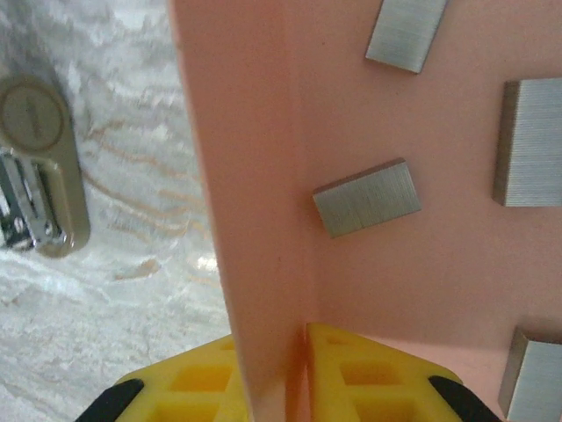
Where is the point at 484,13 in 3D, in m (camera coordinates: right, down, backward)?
(0.043, -0.043, -0.073)

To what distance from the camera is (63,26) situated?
109mm

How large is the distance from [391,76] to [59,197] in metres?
0.115

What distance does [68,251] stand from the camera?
0.130m

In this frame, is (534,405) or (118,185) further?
(118,185)

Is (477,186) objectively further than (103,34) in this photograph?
No

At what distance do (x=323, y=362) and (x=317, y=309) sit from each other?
0.028 m

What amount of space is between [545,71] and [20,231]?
15.9cm

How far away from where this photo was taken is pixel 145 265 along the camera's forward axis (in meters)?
0.130

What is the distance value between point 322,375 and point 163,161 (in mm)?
83

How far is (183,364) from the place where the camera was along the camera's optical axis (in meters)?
0.071

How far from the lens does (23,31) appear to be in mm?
114

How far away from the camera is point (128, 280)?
135 mm

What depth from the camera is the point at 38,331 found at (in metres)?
0.163

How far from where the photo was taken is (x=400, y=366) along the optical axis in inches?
2.66

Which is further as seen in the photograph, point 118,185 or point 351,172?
point 118,185

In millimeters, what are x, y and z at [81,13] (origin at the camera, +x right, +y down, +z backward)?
(-63, -62, -106)
